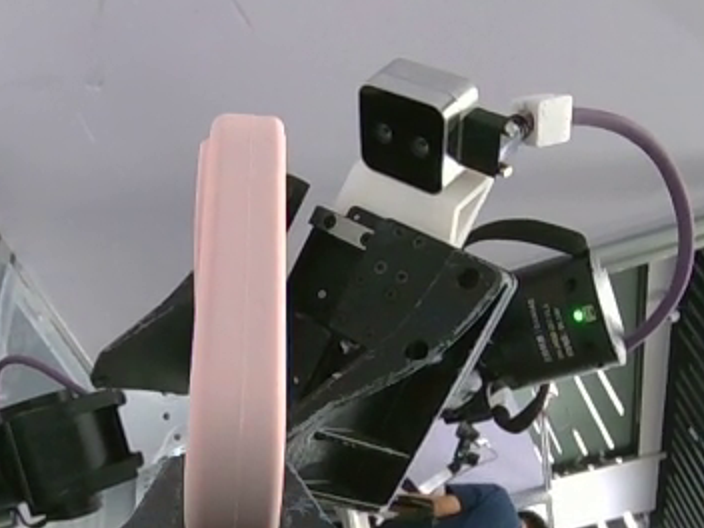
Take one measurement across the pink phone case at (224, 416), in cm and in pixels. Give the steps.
Real size ≈ 1.2 cm
Endpoints: (191, 415), (285, 419)
Size in pixels = sqrt((285 - 191)^2 + (419 - 415)^2) = 94 px
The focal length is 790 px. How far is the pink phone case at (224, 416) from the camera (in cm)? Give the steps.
Distance = focal length * real size / size in pixels = 790 * 1.2 / 94 = 10.1 cm
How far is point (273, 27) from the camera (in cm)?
66.8
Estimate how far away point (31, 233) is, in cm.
80.9
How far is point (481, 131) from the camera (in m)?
0.297
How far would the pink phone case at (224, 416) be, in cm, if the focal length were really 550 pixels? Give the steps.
Distance = focal length * real size / size in pixels = 550 * 1.2 / 94 = 7.0 cm
